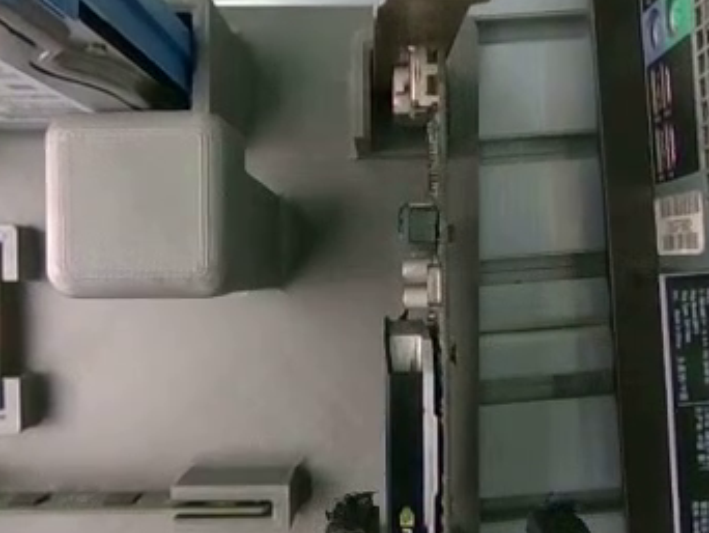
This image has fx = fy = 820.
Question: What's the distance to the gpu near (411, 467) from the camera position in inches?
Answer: 7.5 in

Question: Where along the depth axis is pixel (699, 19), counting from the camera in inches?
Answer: 8.1 in

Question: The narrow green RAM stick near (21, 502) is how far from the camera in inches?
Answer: 9.9 in

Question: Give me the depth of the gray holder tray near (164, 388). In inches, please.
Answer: 10.6 in

